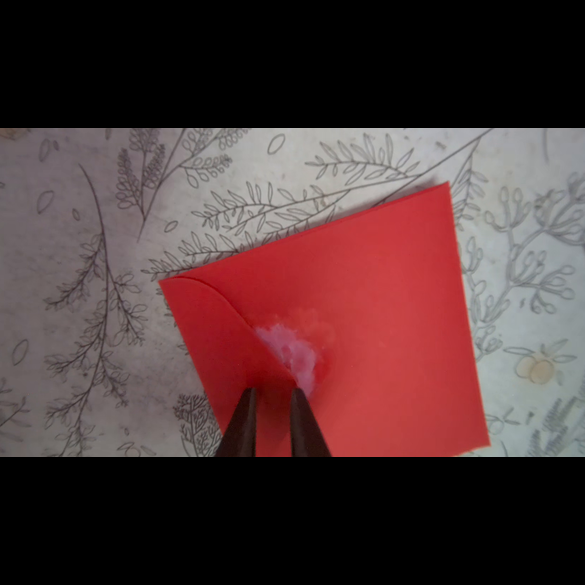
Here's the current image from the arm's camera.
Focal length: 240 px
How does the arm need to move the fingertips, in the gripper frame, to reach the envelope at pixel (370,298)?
34 millimeters right, 36 millimeters up and 12 millimeters forward
